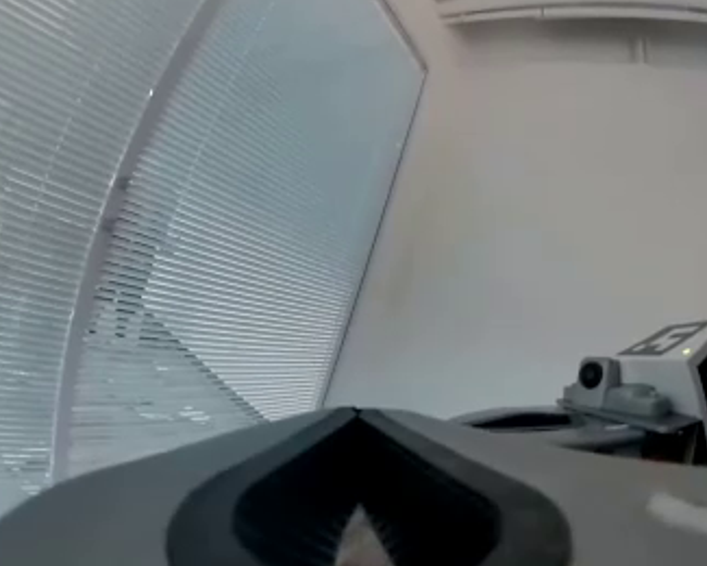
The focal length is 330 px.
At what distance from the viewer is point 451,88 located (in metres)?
1.647

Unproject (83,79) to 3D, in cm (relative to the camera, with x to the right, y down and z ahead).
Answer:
(-61.8, -44.4, 53.1)

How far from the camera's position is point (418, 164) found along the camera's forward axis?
5.303ft

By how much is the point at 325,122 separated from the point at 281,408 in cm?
116.9

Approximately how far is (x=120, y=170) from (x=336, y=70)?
85.2 centimetres

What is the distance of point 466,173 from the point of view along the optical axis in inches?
59.21

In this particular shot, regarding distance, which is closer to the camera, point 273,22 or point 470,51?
point 273,22

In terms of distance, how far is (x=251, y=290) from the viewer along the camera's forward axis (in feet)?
3.572

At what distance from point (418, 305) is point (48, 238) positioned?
4.410ft

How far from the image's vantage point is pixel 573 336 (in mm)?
1186

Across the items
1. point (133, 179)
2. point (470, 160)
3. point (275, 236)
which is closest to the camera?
point (133, 179)

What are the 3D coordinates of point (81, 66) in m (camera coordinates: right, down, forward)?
(-0.620, -0.470, 0.515)

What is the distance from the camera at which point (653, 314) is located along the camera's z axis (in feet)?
3.466

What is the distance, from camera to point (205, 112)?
78.9cm

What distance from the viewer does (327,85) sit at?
3.557ft

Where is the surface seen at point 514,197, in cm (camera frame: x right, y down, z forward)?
(74.5, -38.5, 138.7)

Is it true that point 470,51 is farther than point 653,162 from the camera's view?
Yes

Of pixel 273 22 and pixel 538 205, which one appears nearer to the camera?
pixel 273 22

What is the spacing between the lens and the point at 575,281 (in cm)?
121.6

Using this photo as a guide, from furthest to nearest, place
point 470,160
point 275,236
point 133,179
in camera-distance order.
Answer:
point 470,160 > point 275,236 > point 133,179

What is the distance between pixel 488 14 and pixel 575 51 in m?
0.542

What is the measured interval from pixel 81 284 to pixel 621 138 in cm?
211.1

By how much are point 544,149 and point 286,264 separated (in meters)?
1.308
